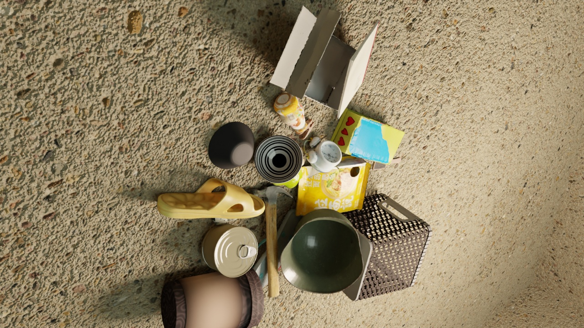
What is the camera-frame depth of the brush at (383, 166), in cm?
140.9
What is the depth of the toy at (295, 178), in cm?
112.7
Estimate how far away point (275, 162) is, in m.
1.028
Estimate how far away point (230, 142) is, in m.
0.967
